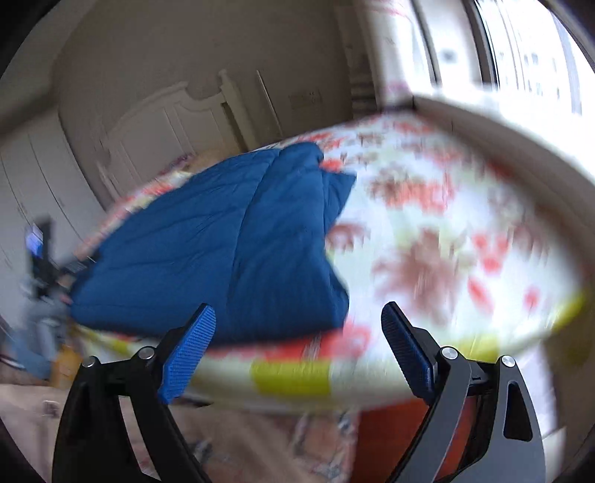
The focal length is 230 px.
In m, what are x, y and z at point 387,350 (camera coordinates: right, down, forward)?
(0.052, 0.060, 0.116)

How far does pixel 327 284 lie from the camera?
14.9 cm

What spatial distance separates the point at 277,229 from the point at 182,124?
1501 mm

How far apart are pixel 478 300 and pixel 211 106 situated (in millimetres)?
1514

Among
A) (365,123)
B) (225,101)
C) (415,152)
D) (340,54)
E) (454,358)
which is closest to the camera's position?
(454,358)

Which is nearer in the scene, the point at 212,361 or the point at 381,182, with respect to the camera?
the point at 212,361

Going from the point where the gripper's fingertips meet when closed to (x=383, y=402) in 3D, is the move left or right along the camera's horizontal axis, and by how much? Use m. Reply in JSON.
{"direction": "right", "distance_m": 0.052}

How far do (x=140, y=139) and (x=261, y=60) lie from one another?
1.07 m

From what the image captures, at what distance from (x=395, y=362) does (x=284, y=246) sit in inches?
4.52

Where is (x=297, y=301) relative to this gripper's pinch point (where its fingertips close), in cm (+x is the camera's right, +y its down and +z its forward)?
(-0.2, 0.0, 1.7)

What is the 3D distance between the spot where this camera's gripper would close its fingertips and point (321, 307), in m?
0.02

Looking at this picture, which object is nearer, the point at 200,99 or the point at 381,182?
the point at 381,182

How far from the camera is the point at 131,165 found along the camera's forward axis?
1.44 metres

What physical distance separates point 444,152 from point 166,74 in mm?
1654

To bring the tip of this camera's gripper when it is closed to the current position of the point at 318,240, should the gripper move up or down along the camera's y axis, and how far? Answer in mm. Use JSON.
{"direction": "up", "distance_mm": 41}

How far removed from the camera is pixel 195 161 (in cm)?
122.0

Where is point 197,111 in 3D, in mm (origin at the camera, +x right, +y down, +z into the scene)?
(-638, -853, 1168)

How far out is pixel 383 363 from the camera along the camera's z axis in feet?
0.36

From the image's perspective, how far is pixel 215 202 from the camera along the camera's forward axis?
0.25 meters

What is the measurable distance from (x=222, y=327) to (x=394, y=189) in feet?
0.74

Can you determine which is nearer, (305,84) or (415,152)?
(415,152)

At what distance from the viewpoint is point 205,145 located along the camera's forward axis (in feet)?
4.34

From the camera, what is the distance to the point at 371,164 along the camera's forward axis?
31.1cm

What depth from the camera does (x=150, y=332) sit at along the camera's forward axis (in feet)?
0.51

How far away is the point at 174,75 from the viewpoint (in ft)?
3.36

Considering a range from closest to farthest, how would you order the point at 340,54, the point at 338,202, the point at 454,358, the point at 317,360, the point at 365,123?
the point at 454,358, the point at 317,360, the point at 338,202, the point at 365,123, the point at 340,54

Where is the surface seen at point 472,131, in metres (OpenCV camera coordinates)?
(0.280, -0.183, 0.253)
